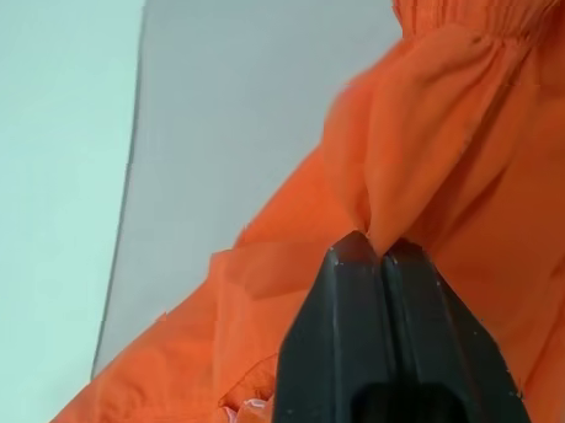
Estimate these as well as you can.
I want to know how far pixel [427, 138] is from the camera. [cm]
9.0 centimetres
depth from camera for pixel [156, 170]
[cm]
32.9 centimetres
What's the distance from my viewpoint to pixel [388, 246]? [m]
0.085 metres
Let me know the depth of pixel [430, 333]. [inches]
2.6 inches
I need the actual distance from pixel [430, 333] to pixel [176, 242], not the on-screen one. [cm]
24.8 centimetres
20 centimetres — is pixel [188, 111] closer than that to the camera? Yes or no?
No
